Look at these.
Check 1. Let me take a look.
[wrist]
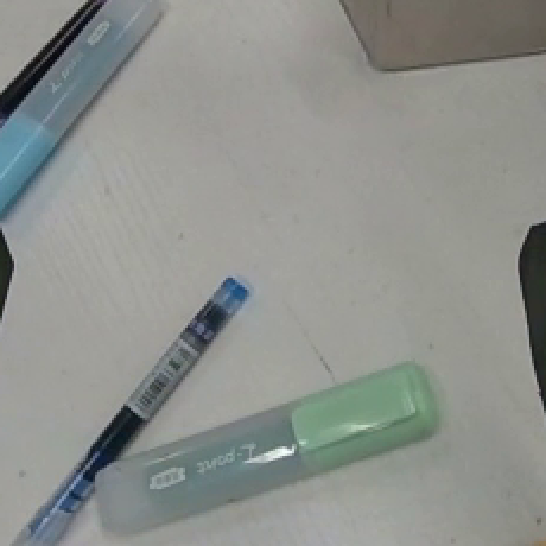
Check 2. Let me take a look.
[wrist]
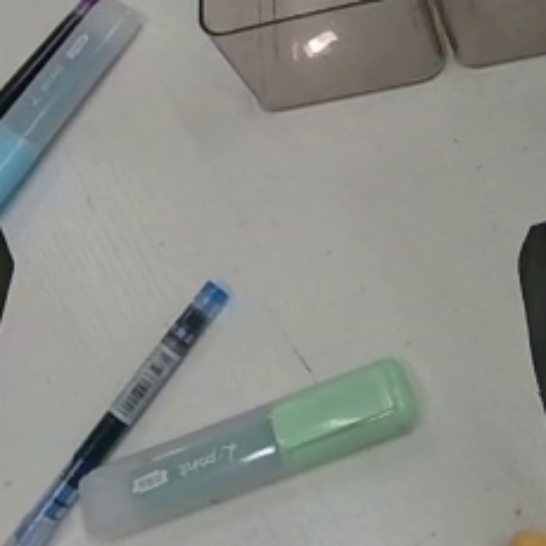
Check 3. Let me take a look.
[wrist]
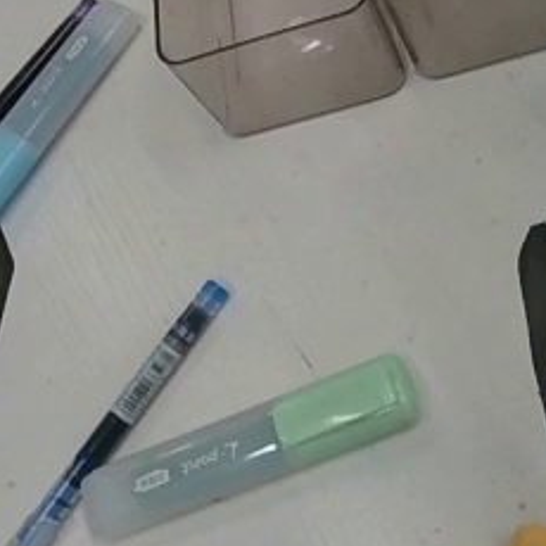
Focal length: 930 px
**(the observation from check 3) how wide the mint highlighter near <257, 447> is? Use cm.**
Probably around 2.4 cm.

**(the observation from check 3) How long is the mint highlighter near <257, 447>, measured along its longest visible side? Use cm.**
That's around 12.2 cm.

